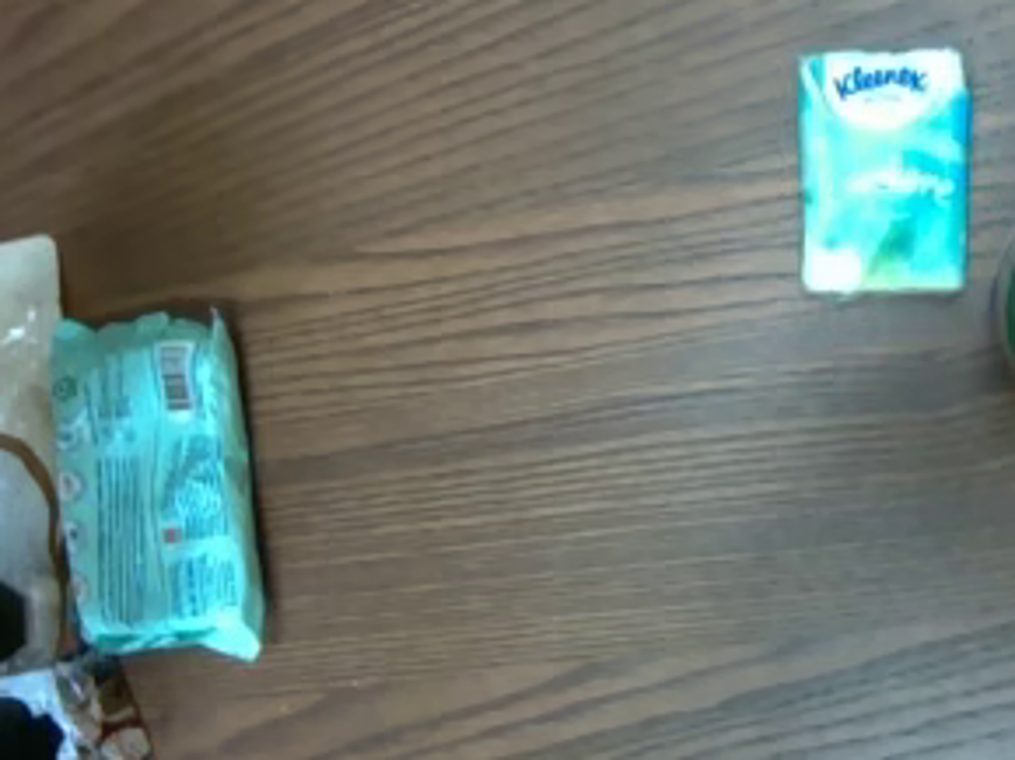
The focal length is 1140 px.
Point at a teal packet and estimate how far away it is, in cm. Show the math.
Position in the image: (155, 457)
Opposite edges: (141, 320), (168, 645)
Apparent size = √((168 − 141)² + (645 − 320)²) = 326 px
Physical size ≈ 12.0 cm
Depth = focal length × physical size / apparent size = 1140 × 12.0 / 326 = 42.0 cm
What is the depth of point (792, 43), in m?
0.38
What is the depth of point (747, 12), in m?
0.38
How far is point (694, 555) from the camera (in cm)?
40.0
